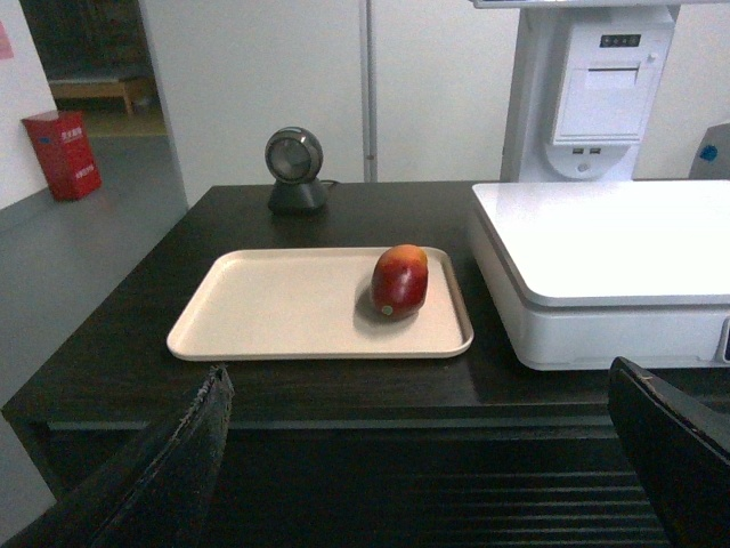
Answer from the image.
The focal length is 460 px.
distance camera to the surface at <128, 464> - 7.1 centimetres
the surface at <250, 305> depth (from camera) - 51.5 centimetres
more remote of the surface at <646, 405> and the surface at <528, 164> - the surface at <528, 164>
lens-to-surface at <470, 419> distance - 37.8 centimetres
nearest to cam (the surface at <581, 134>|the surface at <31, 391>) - the surface at <31, 391>
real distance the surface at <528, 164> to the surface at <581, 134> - 8.3 centimetres
